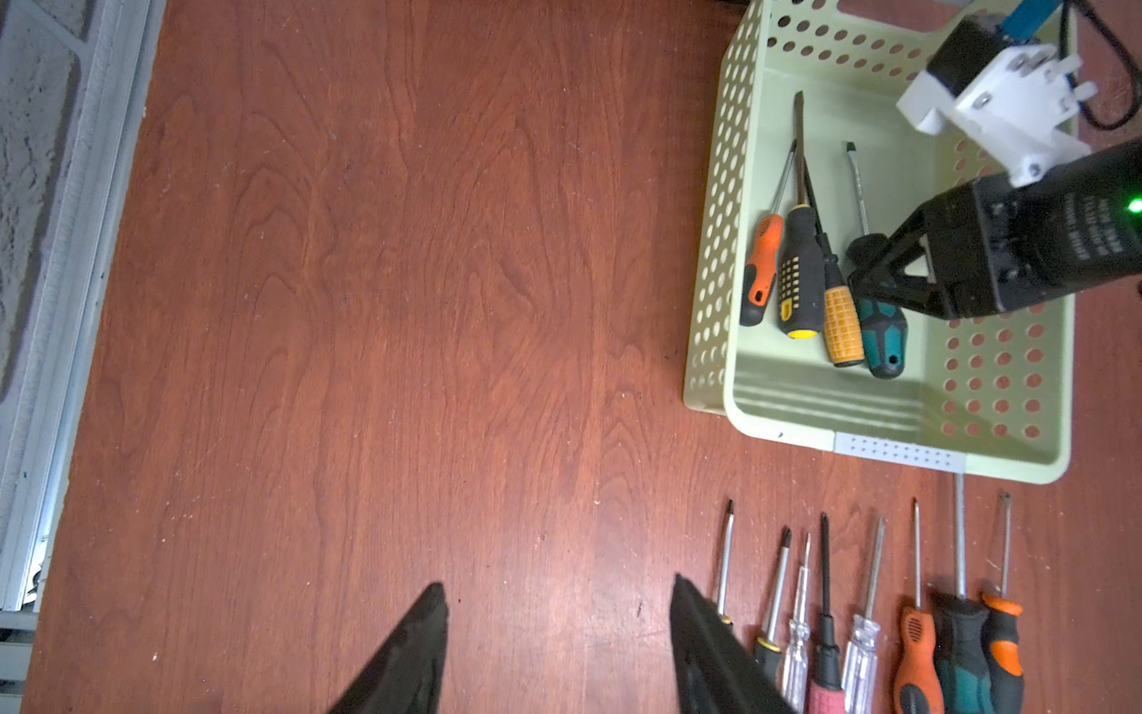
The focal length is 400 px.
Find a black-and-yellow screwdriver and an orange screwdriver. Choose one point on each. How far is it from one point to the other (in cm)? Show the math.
Black-and-yellow screwdriver: pixel (799, 256), depth ≈ 30.0 cm
Orange screwdriver: pixel (763, 259), depth ≈ 29.8 cm
Gap in the image plane ≈ 2.8 cm
Depth gap = 30.0 − 29.8 = 0.2 cm
Distance = √(gap in the image plane² + depth gap²) = √(2.8² + 0.2²) = 2.8 cm
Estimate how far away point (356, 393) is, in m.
0.284
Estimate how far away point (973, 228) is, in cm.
19.6
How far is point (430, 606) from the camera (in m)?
0.081
